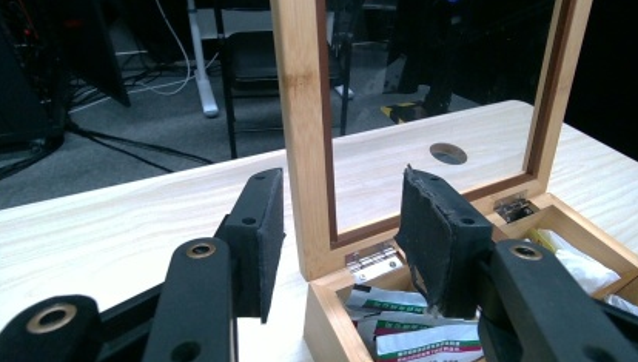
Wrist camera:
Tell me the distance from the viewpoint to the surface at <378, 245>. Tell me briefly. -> The surface at <378, 245> appears at a camera distance of 8.8 in.
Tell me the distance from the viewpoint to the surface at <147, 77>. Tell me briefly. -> The surface at <147, 77> appears at a camera distance of 73.9 in.
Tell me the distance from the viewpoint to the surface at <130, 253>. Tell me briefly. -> The surface at <130, 253> appears at a camera distance of 11.7 in.
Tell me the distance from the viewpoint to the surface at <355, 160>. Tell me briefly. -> The surface at <355, 160> appears at a camera distance of 7.7 in.
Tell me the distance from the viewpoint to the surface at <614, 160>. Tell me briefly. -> The surface at <614, 160> appears at a camera distance of 18.5 in.
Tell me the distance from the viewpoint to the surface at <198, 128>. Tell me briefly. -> The surface at <198, 128> appears at a camera distance of 60.7 in.
